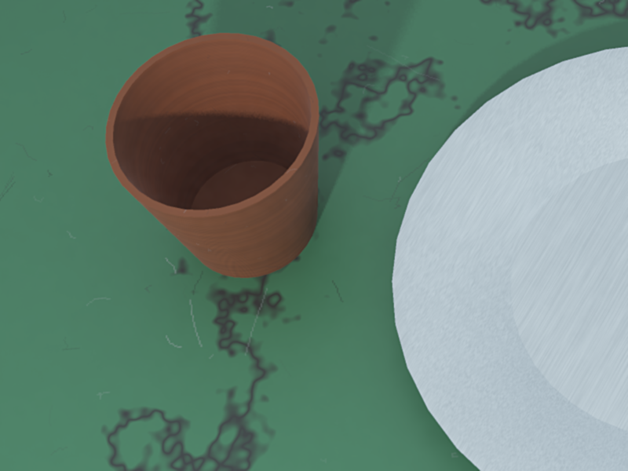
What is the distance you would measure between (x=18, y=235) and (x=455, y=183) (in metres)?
0.198

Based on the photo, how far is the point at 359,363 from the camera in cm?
52.6

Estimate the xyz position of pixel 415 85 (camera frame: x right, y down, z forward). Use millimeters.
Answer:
(46, -68, 586)

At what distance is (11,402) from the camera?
54.3 centimetres

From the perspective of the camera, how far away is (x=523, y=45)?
587mm

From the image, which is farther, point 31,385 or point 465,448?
point 31,385

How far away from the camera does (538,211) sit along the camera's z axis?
54.1 cm

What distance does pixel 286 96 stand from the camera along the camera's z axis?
20.80 inches

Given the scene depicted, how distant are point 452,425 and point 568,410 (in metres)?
0.047

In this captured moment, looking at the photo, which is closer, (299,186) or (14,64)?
(299,186)

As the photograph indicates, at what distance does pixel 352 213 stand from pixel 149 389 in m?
0.115

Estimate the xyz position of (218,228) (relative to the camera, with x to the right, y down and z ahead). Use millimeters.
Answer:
(-36, -3, 492)

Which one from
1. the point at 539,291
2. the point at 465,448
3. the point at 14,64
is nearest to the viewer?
the point at 465,448

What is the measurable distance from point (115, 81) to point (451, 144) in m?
0.170

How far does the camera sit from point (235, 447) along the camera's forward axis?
51.7cm

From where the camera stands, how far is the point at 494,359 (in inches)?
19.98

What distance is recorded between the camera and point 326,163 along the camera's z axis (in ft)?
1.882

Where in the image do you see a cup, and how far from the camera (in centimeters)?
[222,150], 56.8 centimeters
